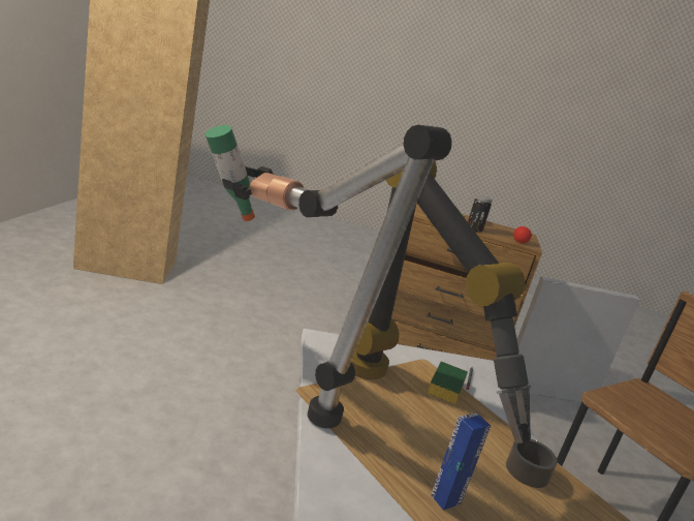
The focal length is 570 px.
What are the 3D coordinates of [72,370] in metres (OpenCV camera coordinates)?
(-1.058, 0.425, 2.258)

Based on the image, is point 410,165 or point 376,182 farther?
point 376,182

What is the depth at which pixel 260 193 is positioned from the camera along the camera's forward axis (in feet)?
4.092

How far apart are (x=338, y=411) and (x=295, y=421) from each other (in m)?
1.156

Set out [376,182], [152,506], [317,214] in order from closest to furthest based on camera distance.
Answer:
[376,182] → [317,214] → [152,506]

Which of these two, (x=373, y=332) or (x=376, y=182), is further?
(x=373, y=332)

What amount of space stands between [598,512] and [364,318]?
60.4 centimetres

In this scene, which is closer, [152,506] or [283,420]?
[152,506]

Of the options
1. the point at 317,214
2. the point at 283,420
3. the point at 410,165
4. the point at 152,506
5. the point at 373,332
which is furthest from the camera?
the point at 283,420

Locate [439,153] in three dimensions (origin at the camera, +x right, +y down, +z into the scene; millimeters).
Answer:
(151, -174, 933)

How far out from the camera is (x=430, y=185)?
120.8cm

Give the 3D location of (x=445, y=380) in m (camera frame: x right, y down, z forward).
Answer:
(0.238, 0.289, 1.376)

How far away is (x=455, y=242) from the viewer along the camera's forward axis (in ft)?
3.806

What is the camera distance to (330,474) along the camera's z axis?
1053mm

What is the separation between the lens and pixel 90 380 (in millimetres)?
2224

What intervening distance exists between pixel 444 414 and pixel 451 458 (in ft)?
1.000

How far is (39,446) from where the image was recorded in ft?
6.150

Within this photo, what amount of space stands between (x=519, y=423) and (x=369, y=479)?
301 millimetres

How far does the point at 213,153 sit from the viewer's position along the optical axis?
50.56 inches

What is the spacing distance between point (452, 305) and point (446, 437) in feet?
3.993

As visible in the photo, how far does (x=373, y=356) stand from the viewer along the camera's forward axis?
1.374 meters

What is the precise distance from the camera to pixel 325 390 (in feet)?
3.746

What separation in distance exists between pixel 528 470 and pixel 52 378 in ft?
5.912
